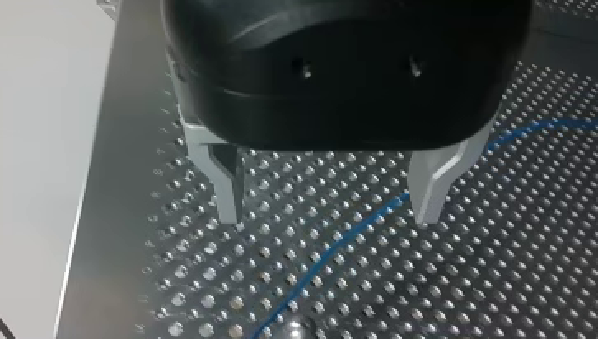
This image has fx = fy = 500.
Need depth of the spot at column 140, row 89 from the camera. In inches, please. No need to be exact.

~17 inches.

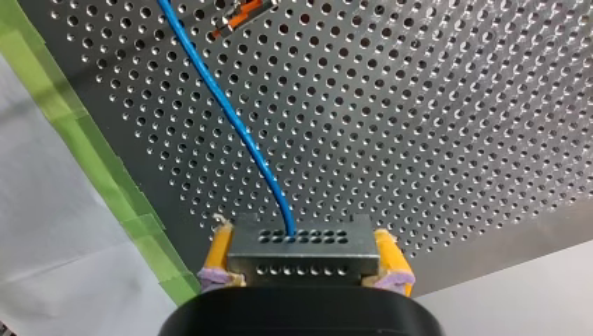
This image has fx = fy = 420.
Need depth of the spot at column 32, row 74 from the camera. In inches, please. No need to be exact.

~15 inches.

